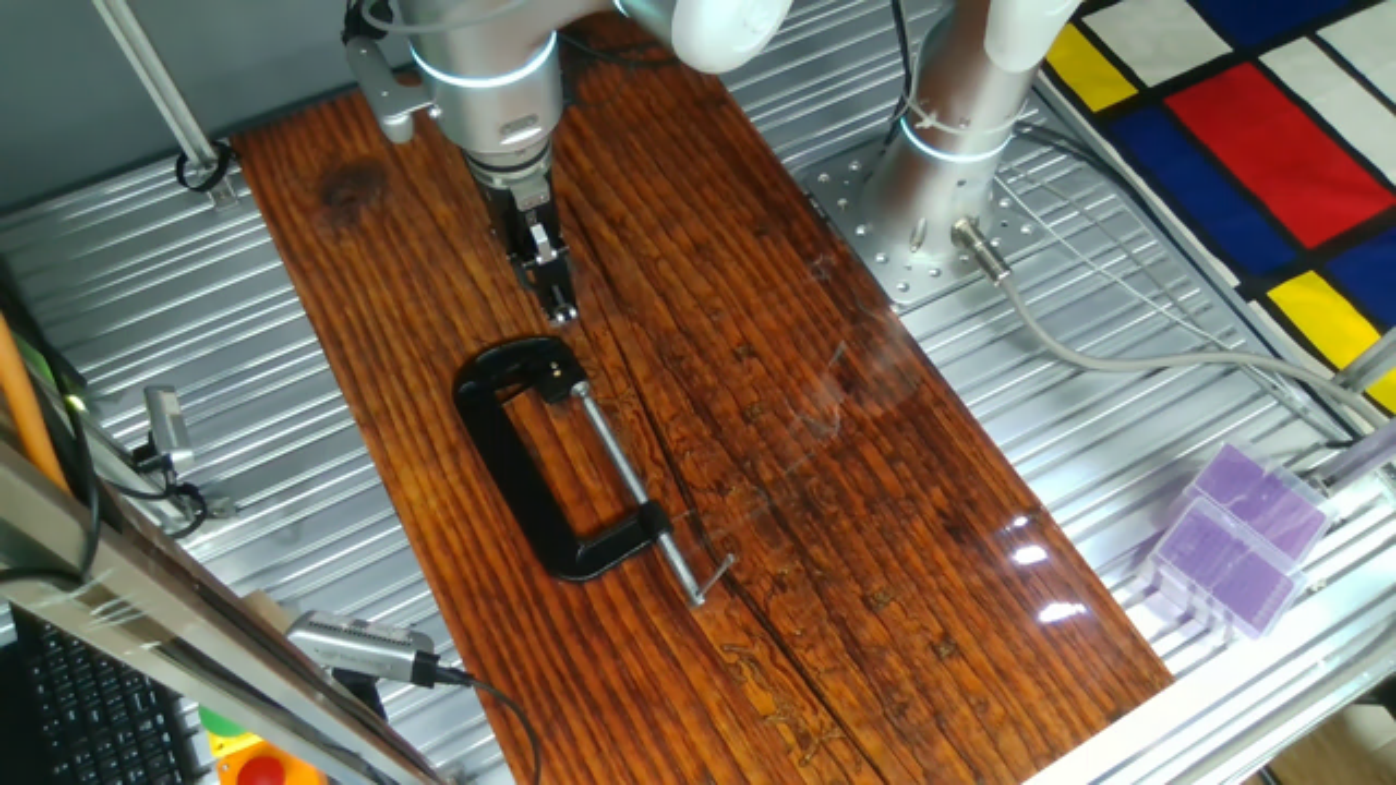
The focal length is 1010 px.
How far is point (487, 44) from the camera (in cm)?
65.3
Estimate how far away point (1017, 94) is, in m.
1.016
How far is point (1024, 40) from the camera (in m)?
0.934
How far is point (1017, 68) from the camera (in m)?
0.975
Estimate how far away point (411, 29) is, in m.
0.664
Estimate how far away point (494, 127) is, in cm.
72.0
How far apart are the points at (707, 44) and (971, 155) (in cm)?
53.4
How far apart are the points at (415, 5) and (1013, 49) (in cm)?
57.0
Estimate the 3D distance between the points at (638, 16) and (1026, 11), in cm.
41.9
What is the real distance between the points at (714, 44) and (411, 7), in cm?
19.4
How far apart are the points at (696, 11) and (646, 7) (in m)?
0.041
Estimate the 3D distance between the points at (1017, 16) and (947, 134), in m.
0.174
